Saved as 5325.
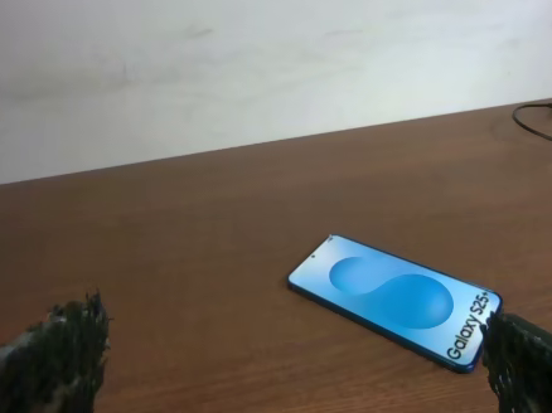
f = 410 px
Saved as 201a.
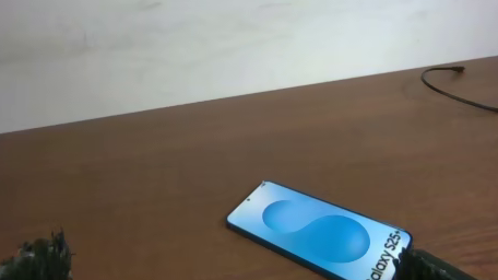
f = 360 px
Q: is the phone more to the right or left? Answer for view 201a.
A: right
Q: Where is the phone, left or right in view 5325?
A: right
